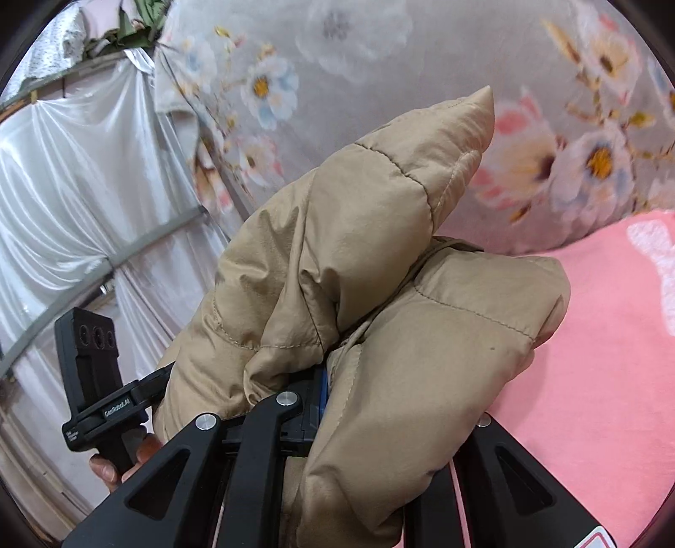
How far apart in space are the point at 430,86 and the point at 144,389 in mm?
461

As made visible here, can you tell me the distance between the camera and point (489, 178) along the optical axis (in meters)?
0.33

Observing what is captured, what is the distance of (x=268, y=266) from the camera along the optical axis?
10.4cm

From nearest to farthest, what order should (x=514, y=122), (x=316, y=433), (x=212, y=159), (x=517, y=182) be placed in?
(x=316, y=433) < (x=514, y=122) < (x=517, y=182) < (x=212, y=159)

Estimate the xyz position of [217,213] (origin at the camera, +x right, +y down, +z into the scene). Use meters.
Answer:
(-0.337, -0.190, 0.655)

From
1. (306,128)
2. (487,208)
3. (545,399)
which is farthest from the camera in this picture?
(306,128)

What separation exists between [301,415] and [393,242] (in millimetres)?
61

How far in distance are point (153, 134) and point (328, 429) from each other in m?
0.90

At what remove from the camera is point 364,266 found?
0.08 metres

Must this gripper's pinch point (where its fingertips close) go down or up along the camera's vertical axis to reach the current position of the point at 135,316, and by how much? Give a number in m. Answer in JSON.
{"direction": "down", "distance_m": 0.053}

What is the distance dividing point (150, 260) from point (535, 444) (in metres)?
0.84

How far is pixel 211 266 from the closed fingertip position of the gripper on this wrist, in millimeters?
676

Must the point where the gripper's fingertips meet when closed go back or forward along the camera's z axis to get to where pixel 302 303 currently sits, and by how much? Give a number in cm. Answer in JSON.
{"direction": "back", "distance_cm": 4.0}

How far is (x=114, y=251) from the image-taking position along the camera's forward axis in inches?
19.73

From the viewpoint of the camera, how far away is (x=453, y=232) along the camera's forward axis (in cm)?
45.3

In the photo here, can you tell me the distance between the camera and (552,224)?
332mm

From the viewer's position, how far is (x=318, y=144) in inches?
17.41

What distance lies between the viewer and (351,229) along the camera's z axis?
0.263ft

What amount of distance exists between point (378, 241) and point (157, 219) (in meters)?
0.76

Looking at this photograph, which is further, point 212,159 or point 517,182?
point 212,159

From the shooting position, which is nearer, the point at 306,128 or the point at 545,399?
the point at 545,399

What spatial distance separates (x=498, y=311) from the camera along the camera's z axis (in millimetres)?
65

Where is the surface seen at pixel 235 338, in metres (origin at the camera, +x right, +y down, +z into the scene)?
(-0.042, 0.023, 0.099)

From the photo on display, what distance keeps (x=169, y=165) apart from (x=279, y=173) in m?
0.39

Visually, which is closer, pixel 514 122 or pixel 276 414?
pixel 276 414

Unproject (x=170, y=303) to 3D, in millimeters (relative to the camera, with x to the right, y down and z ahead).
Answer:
(-448, 58, 594)

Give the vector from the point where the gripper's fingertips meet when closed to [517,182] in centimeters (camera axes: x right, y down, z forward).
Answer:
(27.1, -18.8, 18.1)
